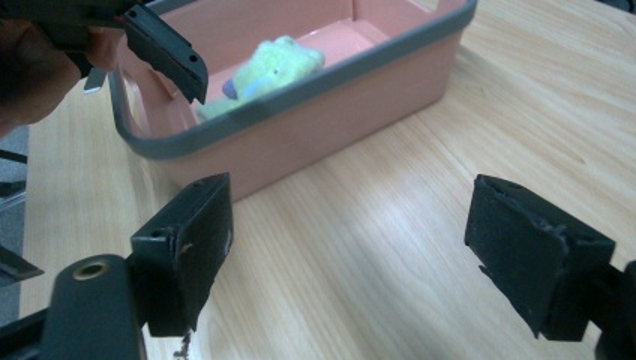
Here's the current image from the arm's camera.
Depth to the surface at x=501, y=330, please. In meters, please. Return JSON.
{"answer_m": 0.185}
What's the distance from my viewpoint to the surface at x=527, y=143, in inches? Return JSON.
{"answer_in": 10.1}
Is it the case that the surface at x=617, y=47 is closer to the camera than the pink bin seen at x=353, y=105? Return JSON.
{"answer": false}
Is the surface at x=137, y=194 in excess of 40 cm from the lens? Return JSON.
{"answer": false}
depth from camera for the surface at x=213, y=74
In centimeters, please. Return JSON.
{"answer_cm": 36.1}
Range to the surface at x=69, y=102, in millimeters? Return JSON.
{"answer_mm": 378}
